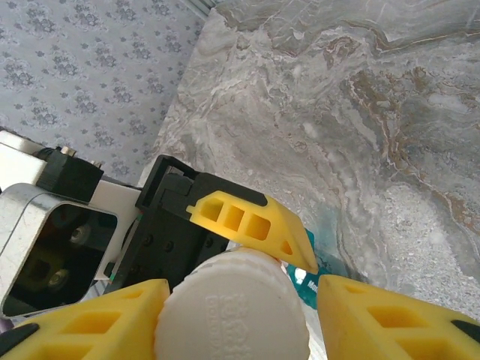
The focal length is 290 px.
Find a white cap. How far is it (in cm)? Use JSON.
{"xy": [235, 309], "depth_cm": 7.7}
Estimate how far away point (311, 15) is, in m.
0.46
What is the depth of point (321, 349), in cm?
30.8
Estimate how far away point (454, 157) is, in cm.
27.4
